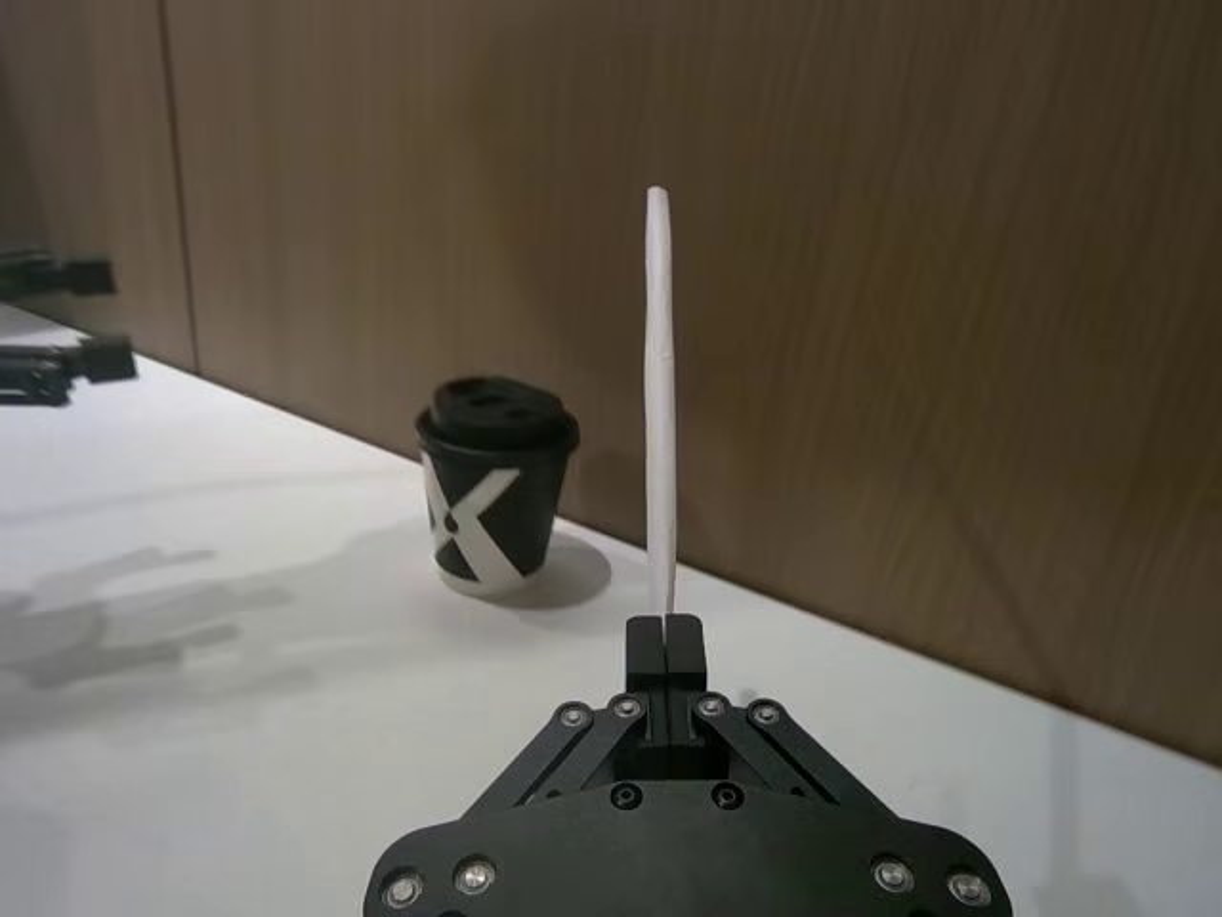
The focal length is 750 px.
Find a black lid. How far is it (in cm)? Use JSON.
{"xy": [482, 411], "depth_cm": 39.9}
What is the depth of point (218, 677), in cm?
34.7
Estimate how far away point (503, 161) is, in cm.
46.7
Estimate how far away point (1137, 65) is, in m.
0.30
